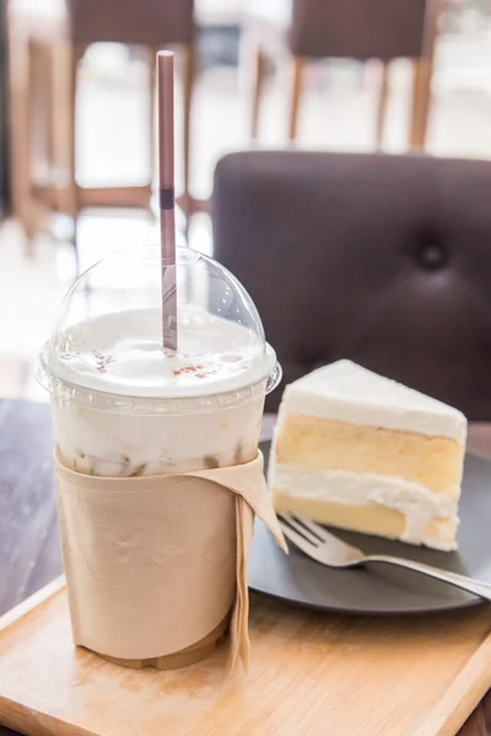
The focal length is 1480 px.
How far is the cake slice at pixel (370,456) away from the plastic cup at pixel (151,380)?
19.2 centimetres

Out of the plastic cup and the cake slice, which is closer in?
The plastic cup

Which is at less depth: the spot at (235,532) or the spot at (352,178)?
The spot at (235,532)

Estimate, in the real 3D scene, the distance from the iced coffee drink at pixel (151,452) to the brown straw at pixel (167,196).
10.0 centimetres

